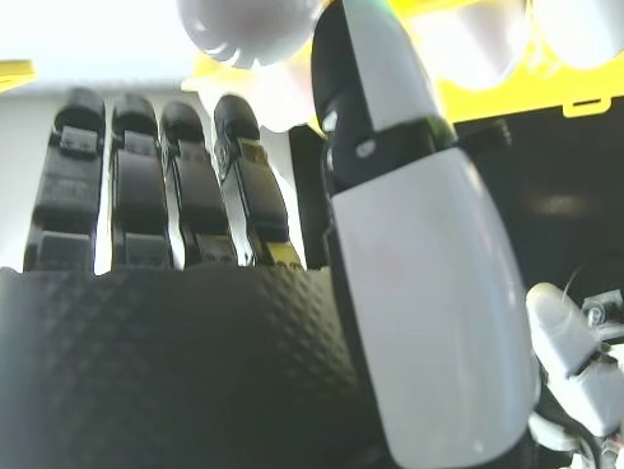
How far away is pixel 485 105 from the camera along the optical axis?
29.9cm

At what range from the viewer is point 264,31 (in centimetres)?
11.6

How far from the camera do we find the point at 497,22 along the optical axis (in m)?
0.156

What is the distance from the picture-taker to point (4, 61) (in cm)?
21.2

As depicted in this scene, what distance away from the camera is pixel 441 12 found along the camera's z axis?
15.6 cm

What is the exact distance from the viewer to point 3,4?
148mm

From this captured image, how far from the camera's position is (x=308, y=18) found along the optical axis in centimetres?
12.1

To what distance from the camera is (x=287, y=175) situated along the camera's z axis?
540 mm
